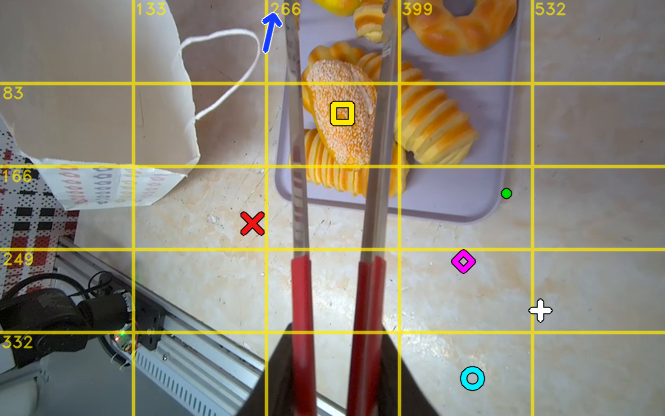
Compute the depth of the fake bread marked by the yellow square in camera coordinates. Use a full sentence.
The fake bread marked by the yellow square appears at a camera distance of 209 mm.
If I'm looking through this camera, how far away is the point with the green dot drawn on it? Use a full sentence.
Along the camera's viewing axis, the point with the green dot drawn on it is 238 mm out.
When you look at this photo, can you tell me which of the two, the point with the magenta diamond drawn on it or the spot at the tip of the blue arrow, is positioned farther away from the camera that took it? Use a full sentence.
Measured from the camera, the farther of the point with the magenta diamond drawn on it and the spot at the tip of the blue arrow is the spot at the tip of the blue arrow.
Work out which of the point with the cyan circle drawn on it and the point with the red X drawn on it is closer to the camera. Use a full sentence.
Between the point with the cyan circle drawn on it and the point with the red X drawn on it, the one more in the foreground is the point with the cyan circle drawn on it.
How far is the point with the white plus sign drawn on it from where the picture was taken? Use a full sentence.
The distance between the lens and the point with the white plus sign drawn on it is 225 mm.
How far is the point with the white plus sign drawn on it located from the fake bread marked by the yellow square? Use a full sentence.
Between the point with the white plus sign drawn on it and the fake bread marked by the yellow square, the distance is 251 mm.
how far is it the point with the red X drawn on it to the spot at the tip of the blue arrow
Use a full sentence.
The distance from the point with the red X drawn on it to the spot at the tip of the blue arrow is 297 mm.
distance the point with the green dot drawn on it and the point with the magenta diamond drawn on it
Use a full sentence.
The distance separating the point with the green dot drawn on it and the point with the magenta diamond drawn on it is roughly 76 mm.
